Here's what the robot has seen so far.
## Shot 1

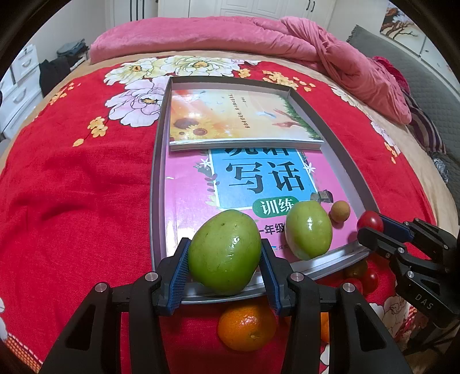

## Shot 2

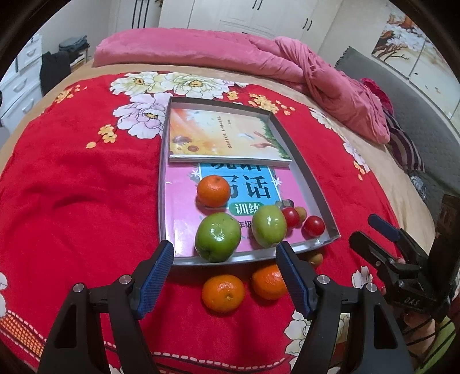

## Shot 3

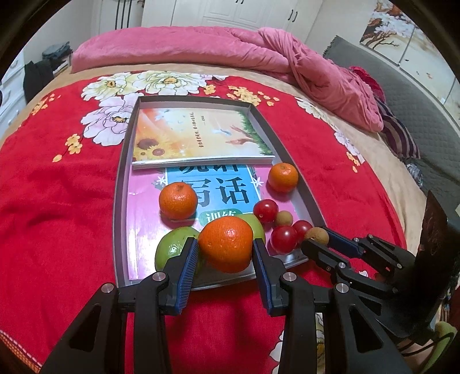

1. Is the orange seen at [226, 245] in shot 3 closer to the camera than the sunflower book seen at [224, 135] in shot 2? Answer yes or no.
Yes.
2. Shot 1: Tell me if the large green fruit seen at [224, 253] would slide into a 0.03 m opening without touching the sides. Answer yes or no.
No.
